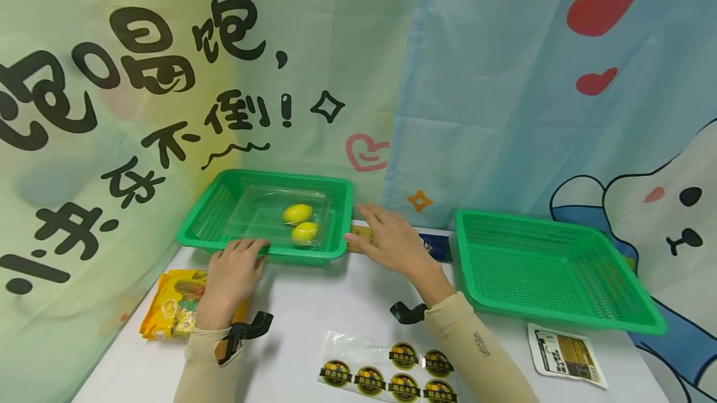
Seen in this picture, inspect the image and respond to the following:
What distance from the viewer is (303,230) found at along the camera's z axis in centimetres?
63.1

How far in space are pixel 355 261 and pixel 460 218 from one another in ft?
0.877

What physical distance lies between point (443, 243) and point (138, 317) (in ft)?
2.186

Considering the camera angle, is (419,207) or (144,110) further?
(419,207)

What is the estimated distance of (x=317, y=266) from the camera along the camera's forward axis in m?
0.634

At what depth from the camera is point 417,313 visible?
1.455 ft

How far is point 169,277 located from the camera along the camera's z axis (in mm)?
530

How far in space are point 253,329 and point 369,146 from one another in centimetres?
45.4

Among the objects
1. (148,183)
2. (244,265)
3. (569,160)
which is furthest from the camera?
(569,160)

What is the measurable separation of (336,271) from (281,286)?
0.123 metres

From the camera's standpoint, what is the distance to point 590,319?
0.555 metres

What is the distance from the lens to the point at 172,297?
1.600 feet

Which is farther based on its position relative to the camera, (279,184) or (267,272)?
(279,184)

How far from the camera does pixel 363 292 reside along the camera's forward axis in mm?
585

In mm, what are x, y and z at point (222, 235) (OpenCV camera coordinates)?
(-299, 89, 654)

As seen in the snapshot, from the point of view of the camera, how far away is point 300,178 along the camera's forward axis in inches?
28.38

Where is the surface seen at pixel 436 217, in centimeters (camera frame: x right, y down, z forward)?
(22.4, 4.4, 71.1)

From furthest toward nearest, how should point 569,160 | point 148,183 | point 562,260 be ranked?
point 562,260 > point 569,160 > point 148,183

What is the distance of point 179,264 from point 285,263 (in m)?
0.228

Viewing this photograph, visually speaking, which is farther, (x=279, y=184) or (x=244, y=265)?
(x=279, y=184)

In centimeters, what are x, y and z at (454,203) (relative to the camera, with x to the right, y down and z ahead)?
(26.4, 0.5, 69.0)

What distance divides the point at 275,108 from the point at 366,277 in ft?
1.467

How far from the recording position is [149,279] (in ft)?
1.828
